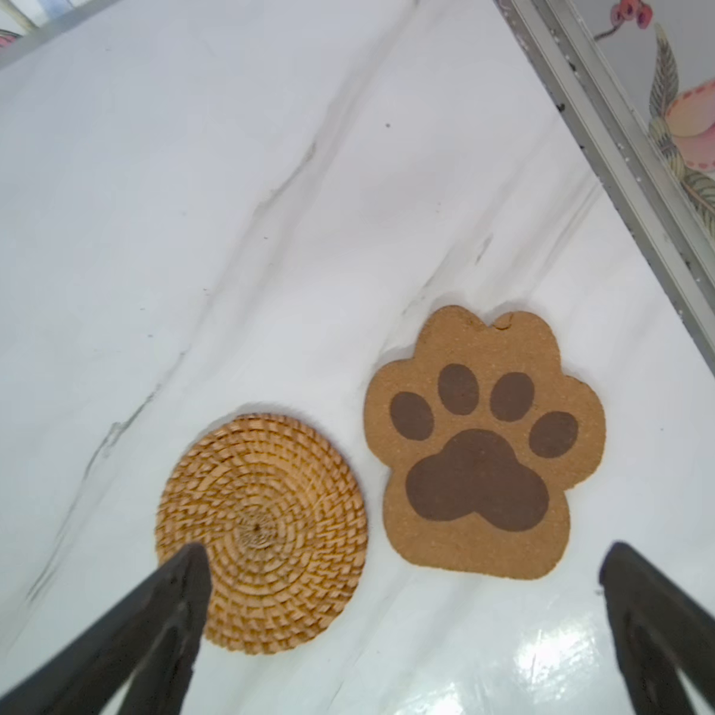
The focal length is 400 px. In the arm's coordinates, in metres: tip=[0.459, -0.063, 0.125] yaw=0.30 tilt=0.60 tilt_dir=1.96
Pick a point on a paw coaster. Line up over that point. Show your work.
Paw coaster: pixel (485, 428)
Going straight down, the gripper lands at: (409, 477)
Error right in the picture ~ 0.037 m
Error up in the picture ~ 0.023 m
Picture right, in the arm's axes = (cos(yaw), sin(yaw)) = (cos(0.30), sin(0.30)) = (0.955, 0.296)
Picture up, in the arm's axes = (-sin(yaw), cos(yaw)) = (-0.296, 0.955)
Move = error right * picture right + error up * picture up = 0.037 * (0.955, 0.296) + 0.023 * (-0.296, 0.955) = (0.029, 0.033) m
Target = tip + move = (0.459, -0.063) + (0.029, 0.033) = (0.488, -0.030) m
Distance to move = sqrt(0.029**2 + 0.033**2) = 0.044 m
Lined up before moving (within 0.02 m)? 0.044 >= 0.02, so no
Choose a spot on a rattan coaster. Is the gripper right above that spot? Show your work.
Rattan coaster: pixel (259, 495)
Going straight down, the gripper lands at: (409, 477)
Error right in the picture ~ -0.076 m
Error up in the picture ~ -0.009 m
Picture right, in the arm's axes = (cos(yaw), sin(yaw)) = (cos(0.30), sin(0.30)) = (0.955, 0.296)
Picture up, in the arm's axes = (-sin(yaw), cos(yaw)) = (-0.296, 0.955)
Move = error right * picture right + error up * picture up = -0.076 * (0.955, 0.296) + (-0.009) * (-0.296, 0.955) = (-0.070, -0.031) m
Target = tip + move = (0.459, -0.063) + (-0.070, -0.031) = (0.389, -0.094) m
Distance to move = sqrt((-0.070)**2 + (-0.031)**2) = 0.077 m
Lined up (within 0.02 m)? 0.077 >= 0.02, so no
